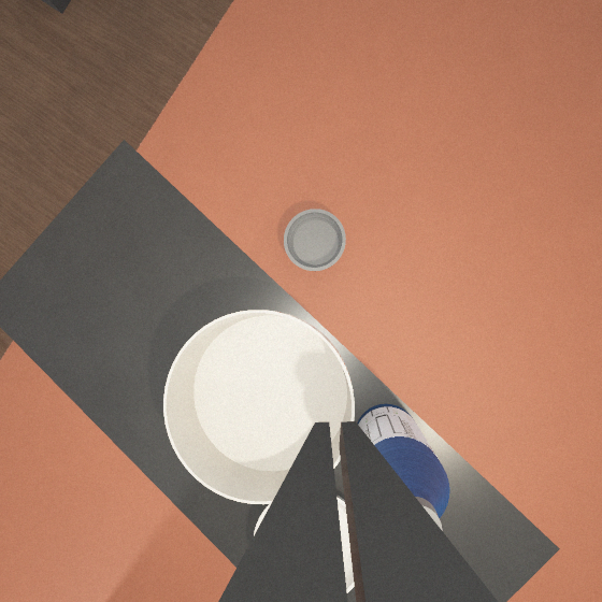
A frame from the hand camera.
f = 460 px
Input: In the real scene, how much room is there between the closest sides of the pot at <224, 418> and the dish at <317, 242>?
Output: 5.0 centimeters
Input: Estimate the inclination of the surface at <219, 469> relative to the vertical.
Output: 4°
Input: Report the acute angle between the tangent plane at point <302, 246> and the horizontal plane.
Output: 0°
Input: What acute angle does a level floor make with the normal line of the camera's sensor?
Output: 84°
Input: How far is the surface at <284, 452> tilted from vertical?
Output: 90°
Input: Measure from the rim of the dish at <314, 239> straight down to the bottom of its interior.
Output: 1.7 centimeters
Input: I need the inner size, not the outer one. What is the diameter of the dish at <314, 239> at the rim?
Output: 5.8 centimeters
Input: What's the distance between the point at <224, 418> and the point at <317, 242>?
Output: 21.9 centimeters
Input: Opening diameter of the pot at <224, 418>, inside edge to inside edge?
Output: 17.8 centimeters
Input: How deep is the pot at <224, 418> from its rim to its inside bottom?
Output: 6.9 centimeters
